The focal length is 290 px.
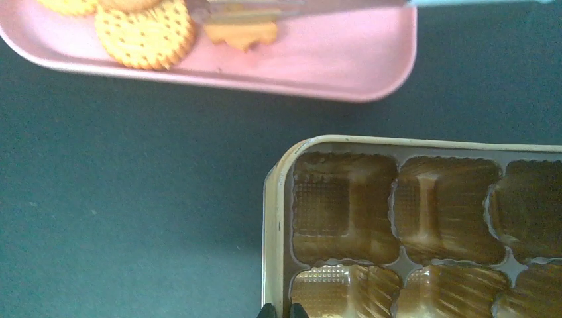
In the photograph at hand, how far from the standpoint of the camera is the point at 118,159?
14.9cm

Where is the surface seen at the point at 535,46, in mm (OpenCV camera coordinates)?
(166, -74, 184)

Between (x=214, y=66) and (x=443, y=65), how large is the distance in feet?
0.451

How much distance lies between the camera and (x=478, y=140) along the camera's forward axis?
0.567 feet

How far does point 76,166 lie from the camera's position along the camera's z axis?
0.146 metres

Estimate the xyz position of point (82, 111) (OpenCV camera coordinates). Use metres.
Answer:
(-0.102, -0.025, 0.149)

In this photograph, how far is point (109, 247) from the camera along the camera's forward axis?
0.144m

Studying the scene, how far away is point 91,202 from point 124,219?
0.061ft

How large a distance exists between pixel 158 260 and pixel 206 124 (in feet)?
0.244

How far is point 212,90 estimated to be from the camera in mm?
157

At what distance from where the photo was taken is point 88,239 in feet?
0.469

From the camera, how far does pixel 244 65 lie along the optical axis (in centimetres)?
15.8

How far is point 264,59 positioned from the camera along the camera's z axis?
160 millimetres

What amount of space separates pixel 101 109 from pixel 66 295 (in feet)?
0.309

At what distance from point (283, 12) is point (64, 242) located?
165 mm

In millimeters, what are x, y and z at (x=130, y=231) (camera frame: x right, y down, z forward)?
(-75, 37, 146)

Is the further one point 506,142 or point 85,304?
point 506,142

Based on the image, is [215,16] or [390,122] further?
[390,122]

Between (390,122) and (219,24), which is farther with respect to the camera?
(390,122)

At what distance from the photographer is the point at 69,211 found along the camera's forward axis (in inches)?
5.64

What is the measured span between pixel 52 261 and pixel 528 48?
30.2 centimetres
